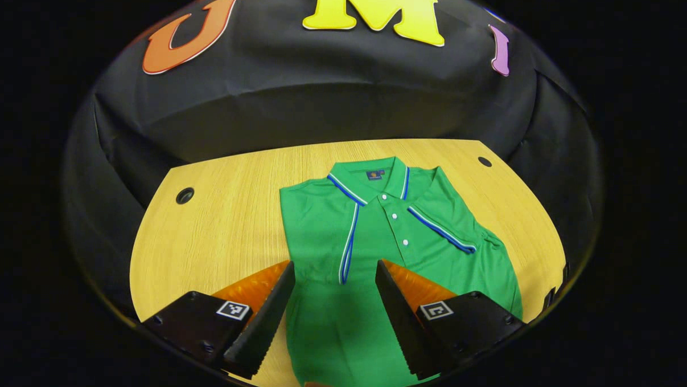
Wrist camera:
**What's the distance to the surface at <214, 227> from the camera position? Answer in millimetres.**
258 millimetres.

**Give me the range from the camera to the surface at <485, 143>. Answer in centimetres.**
53.7 centimetres.

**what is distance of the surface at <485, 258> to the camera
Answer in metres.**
0.213 metres.

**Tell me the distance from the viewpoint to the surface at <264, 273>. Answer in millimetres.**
112 millimetres.

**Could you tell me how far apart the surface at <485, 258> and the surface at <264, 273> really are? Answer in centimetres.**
31.4 centimetres.

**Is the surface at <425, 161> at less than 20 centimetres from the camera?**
Nope.

